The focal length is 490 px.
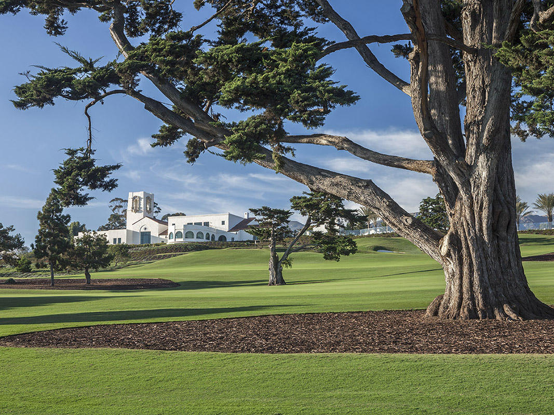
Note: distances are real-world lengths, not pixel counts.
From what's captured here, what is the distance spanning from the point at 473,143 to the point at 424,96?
1.54m

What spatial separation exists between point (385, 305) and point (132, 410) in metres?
10.8

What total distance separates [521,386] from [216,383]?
3.26 m

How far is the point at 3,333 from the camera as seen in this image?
10177 millimetres

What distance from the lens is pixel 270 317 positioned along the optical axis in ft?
39.0

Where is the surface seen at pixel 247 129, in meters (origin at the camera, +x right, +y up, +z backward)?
(-0.62, 1.68, -10.62)

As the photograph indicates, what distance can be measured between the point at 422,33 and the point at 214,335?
7.25 m

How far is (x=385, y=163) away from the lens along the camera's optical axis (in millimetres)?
11161

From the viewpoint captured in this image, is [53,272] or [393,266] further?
[393,266]

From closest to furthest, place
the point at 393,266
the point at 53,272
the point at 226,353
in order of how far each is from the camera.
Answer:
the point at 226,353, the point at 53,272, the point at 393,266

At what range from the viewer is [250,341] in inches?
337

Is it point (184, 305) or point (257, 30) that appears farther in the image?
point (184, 305)

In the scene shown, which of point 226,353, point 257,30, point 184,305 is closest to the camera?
point 226,353

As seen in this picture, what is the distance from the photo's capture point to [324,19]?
13967mm

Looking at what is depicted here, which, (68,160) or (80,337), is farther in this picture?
(68,160)

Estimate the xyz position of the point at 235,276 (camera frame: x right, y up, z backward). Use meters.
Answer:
(-3.51, -5.95, -42.21)

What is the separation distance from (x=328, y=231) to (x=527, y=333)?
25510 mm

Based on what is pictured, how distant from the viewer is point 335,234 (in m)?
34.4

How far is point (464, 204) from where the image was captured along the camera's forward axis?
10.7 meters

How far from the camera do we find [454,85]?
450 inches

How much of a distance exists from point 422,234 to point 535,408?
22.7 feet

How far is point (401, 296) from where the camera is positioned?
1733 cm

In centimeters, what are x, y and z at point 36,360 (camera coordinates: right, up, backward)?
(-345, -220, -714)
